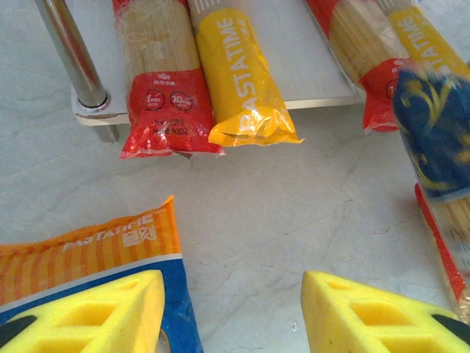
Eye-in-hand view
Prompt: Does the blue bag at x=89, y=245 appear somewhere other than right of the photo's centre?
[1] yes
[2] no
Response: [1] yes

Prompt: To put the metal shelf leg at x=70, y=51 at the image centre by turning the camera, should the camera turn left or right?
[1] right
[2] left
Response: [2] left

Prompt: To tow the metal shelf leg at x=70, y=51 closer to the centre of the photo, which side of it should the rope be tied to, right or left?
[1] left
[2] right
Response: [2] right

